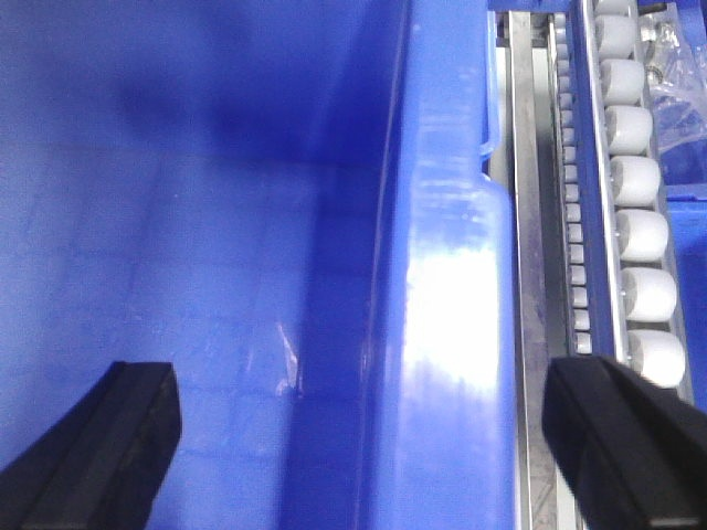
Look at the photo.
camera range to the surface at <81, 347> (centimeters)	27.1
the surface at <629, 283> distance from viewpoint (centimeters)	30.0
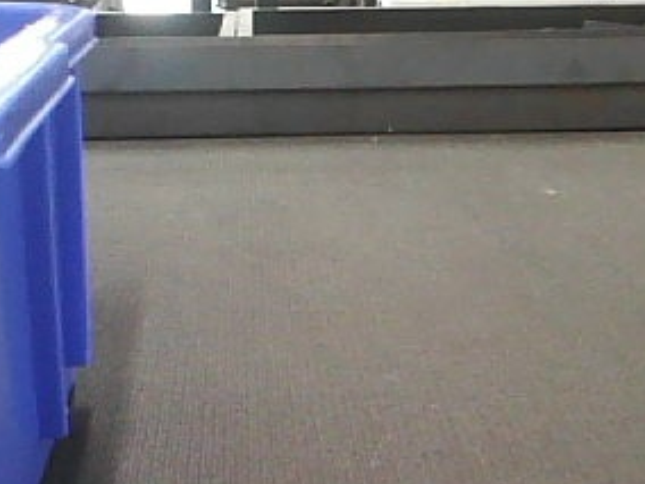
camera range to the surface at <110, 103> (centimeters)	92.5
the surface at <246, 139> distance from viewpoint (centimeters)	94.6
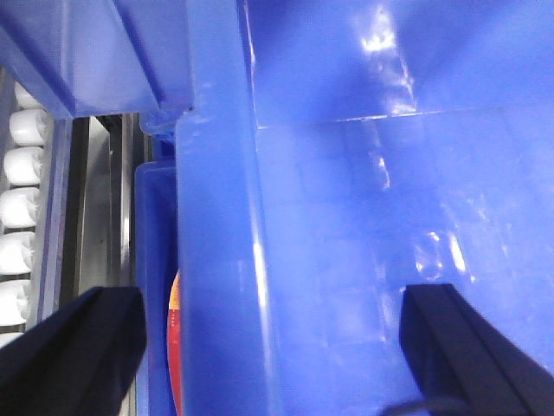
camera range to the surface at <86, 325> (centimeters)	9.5
the surface at <328, 387> distance from viewpoint (centimeters)	25.0
